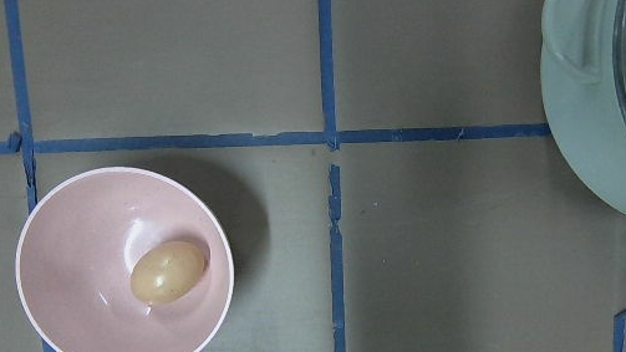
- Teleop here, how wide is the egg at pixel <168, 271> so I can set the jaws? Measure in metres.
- Around 0.042 m
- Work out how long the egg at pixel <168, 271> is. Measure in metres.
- Around 0.063 m
